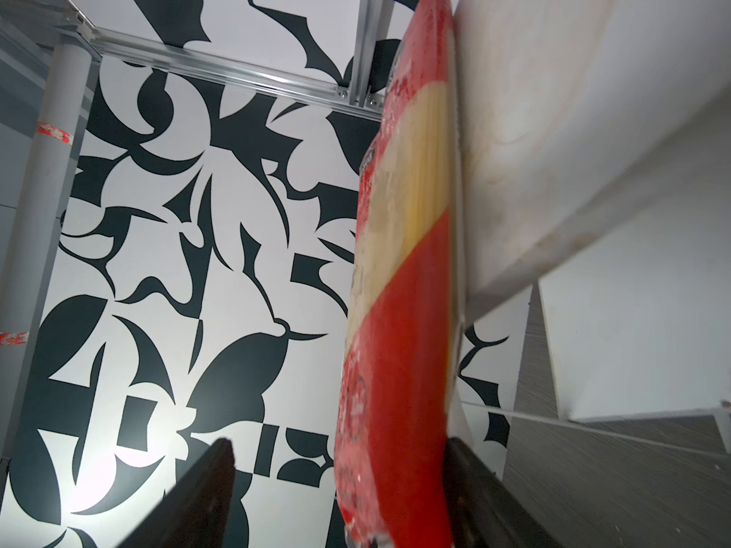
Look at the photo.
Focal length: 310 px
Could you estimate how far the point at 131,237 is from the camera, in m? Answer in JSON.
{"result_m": 0.576}
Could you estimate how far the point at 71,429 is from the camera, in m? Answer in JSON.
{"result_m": 0.547}
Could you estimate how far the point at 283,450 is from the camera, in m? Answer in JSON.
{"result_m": 0.605}
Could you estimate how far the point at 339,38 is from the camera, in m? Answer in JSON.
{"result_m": 0.501}
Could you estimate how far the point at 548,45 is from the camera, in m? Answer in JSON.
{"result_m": 0.095}
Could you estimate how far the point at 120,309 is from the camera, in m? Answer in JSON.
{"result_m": 0.568}
